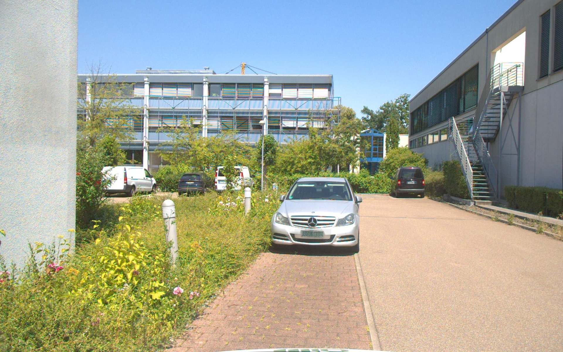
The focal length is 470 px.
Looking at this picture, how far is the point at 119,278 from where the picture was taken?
492 cm

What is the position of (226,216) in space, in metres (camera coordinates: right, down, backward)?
(-1.30, 0.91, -10.31)

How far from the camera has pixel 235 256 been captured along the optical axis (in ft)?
23.9

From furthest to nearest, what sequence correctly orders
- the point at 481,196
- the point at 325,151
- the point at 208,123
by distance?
1. the point at 208,123
2. the point at 325,151
3. the point at 481,196

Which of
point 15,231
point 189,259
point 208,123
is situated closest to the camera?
point 189,259

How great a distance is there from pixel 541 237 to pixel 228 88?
4026 cm

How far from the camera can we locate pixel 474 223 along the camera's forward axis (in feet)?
50.7

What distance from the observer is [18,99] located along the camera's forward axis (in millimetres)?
8784

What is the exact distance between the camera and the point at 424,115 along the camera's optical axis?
4829 centimetres

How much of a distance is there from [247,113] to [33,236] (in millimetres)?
37680

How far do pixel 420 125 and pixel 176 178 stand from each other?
27712mm

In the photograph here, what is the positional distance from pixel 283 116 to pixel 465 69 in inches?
733

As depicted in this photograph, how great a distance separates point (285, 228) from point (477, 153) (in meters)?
23.4

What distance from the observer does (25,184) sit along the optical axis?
9.02 metres

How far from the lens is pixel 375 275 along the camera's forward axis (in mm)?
7272

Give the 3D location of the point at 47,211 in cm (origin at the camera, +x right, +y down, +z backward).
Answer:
(-488, 74, -966)

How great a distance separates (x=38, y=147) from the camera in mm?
9383

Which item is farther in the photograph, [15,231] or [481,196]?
[481,196]

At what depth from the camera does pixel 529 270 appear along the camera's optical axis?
7.92m

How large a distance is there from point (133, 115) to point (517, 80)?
31.2 m

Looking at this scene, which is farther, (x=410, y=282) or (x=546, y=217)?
(x=546, y=217)

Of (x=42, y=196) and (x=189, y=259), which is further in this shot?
(x=42, y=196)

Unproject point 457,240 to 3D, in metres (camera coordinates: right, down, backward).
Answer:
(4.14, 1.54, -11.42)
